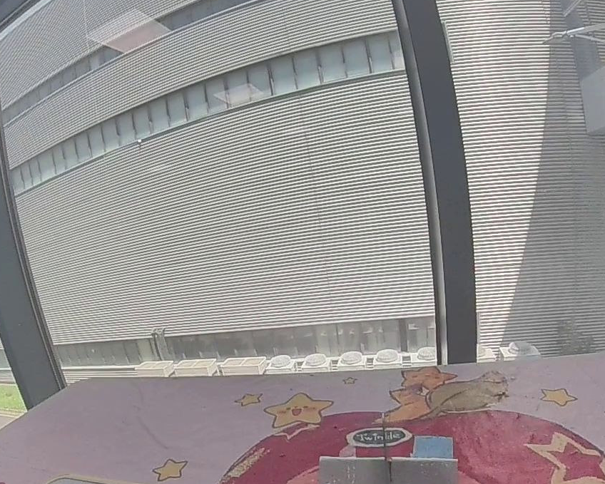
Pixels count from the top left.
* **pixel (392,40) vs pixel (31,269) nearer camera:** Pixel (392,40)
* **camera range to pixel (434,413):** 0.37 meters
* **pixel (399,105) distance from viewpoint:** 0.87 meters
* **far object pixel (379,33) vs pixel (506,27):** Pixel (379,33)
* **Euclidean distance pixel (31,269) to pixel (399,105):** 1.37 meters
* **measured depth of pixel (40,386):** 1.16 meters
